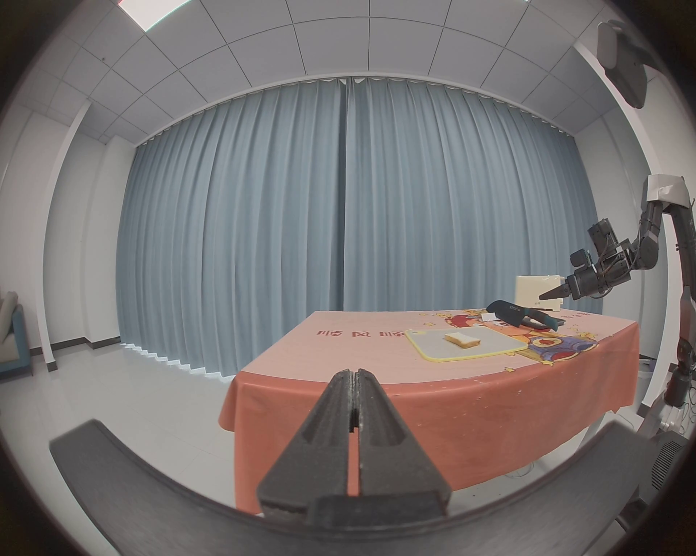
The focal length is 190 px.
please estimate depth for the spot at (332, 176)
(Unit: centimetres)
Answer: 131.0 centimetres
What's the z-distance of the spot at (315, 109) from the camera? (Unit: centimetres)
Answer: 132.9 centimetres
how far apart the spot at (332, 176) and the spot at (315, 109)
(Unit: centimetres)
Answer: 76.1 centimetres
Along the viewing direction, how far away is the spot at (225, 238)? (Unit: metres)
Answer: 1.362 metres
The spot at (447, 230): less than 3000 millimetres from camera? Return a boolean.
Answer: true
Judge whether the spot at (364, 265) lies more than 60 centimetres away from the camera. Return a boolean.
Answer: true
